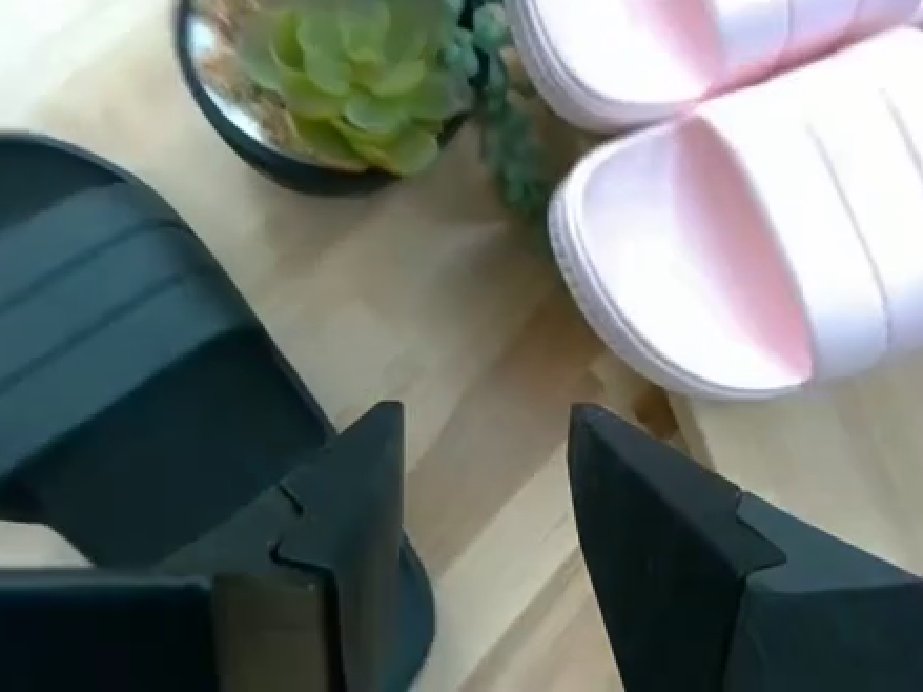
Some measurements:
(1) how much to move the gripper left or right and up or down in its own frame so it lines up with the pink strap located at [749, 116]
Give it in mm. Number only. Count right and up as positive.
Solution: (+88, +42)
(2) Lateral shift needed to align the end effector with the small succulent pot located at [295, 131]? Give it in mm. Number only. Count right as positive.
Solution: -52
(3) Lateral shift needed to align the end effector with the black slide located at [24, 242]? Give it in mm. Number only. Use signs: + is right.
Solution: -135
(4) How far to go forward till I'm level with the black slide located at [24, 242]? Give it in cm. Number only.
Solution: 10.2
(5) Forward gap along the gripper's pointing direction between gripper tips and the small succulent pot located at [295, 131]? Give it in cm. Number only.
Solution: 10.7
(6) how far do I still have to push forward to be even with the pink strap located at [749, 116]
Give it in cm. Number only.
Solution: 12.6
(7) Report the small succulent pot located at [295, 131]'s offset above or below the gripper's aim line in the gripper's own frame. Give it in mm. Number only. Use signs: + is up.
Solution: +39
